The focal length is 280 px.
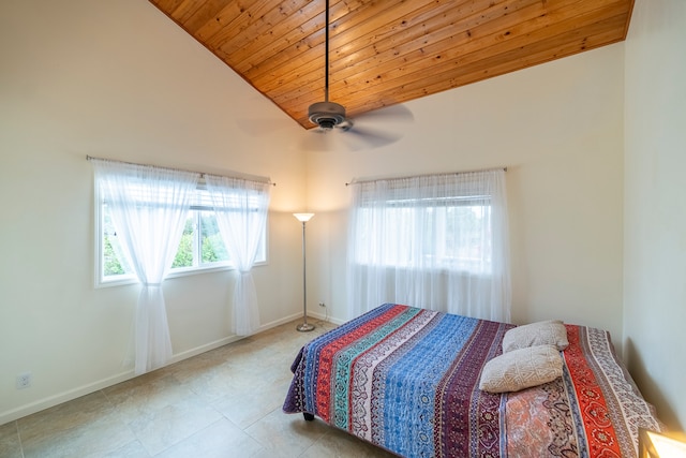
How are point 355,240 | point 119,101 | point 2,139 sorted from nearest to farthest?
point 2,139, point 119,101, point 355,240

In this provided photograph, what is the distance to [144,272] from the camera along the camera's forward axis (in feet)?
9.45

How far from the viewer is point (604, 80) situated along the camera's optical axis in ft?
8.15

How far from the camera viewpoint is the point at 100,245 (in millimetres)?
2693

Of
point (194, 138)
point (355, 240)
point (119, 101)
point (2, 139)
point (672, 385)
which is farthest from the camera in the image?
point (355, 240)

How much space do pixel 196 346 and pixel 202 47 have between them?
361 cm

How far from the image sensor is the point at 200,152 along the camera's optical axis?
3.41 meters

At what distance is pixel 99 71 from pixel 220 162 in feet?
4.42

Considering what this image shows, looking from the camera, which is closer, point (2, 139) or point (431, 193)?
point (2, 139)

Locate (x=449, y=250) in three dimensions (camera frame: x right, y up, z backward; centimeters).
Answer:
(122, -25, -325)

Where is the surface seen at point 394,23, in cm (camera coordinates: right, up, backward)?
(48, 189, -260)

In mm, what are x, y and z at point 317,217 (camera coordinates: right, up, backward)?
(-410, 192, -4617)

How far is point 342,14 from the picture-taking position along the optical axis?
262cm

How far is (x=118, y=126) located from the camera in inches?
110

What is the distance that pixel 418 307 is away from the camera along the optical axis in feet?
11.4

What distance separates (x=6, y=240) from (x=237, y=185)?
6.71 feet

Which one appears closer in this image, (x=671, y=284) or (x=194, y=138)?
(x=671, y=284)

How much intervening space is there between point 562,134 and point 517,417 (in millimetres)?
2519

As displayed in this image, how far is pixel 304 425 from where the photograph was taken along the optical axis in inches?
87.4

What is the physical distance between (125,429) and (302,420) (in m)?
1.33

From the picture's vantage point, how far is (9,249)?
224 centimetres

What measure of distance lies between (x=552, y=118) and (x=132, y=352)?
471cm

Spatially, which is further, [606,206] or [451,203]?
[451,203]
